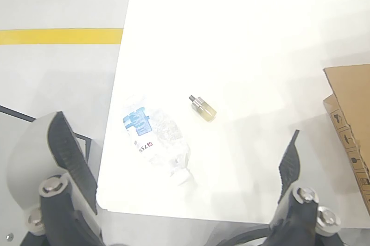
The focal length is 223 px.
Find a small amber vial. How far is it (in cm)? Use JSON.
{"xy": [203, 108], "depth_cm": 42.6}
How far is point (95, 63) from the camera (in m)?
1.166
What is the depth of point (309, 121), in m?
0.424
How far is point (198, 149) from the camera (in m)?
0.422
